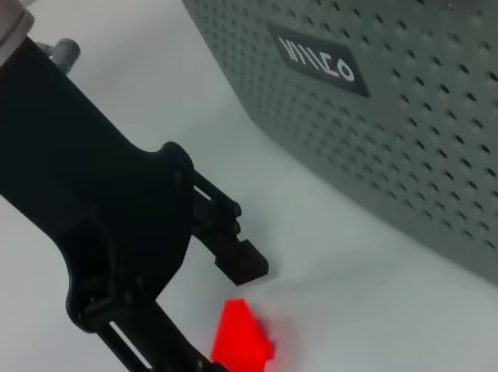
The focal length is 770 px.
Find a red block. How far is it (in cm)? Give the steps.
Position in the image: (243, 339)
Edge pixels: (217, 332), (274, 347)
Size in the image = sqrt((274 - 217)**2 + (347 - 332)**2) = 59 px
True size ~ 2.5 cm
Distance from the camera = focal length * true size / size in the image = 770 * 2.5 / 59 = 32.6 cm
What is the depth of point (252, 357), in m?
0.320
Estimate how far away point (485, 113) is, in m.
0.218
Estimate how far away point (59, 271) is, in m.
0.434
